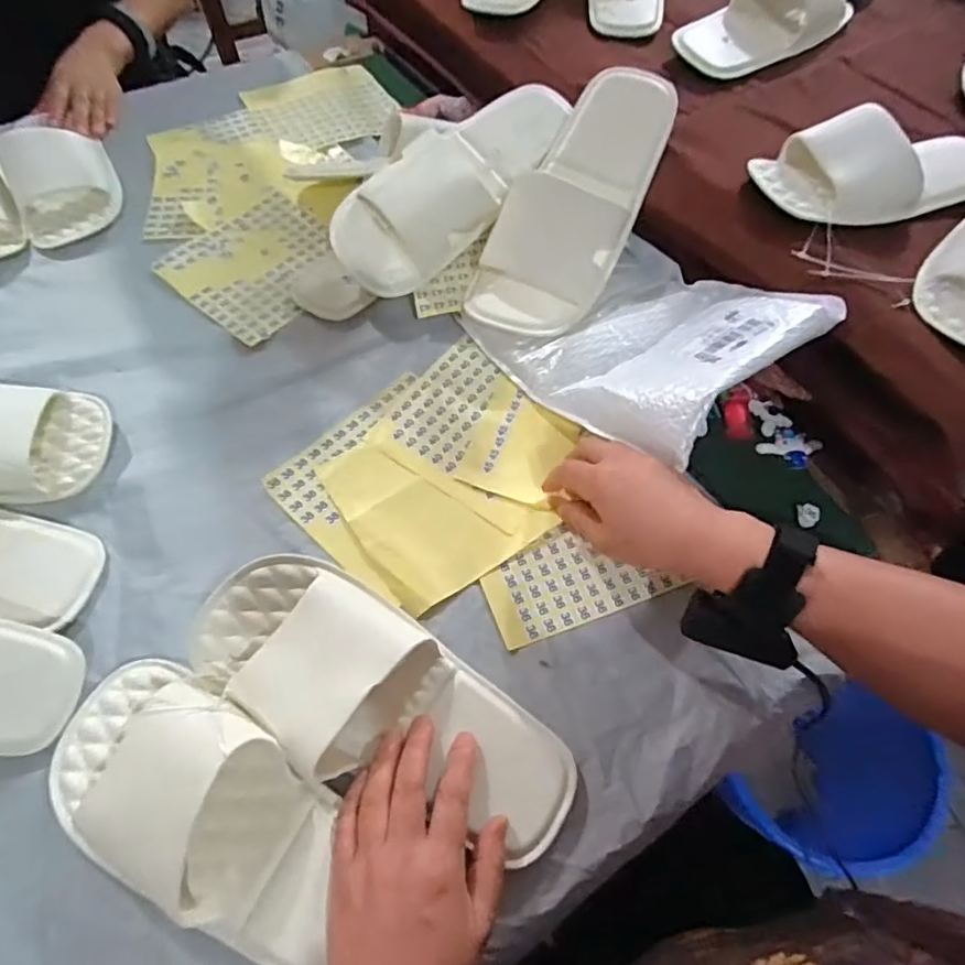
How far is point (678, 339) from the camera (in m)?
0.500
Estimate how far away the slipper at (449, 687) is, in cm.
40.1
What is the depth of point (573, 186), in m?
0.534
